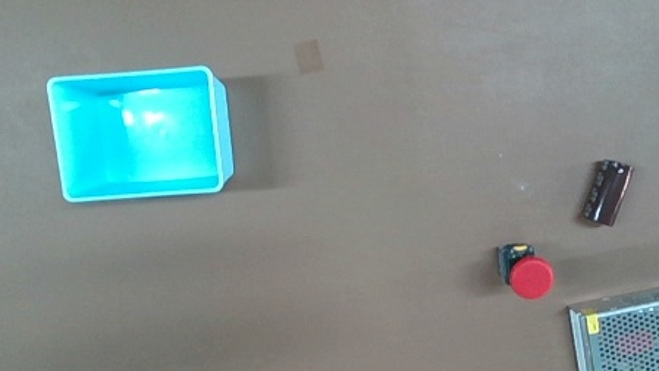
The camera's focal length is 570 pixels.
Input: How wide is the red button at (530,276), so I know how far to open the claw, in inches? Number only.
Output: 1.5
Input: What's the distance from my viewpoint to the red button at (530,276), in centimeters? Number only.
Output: 50.6
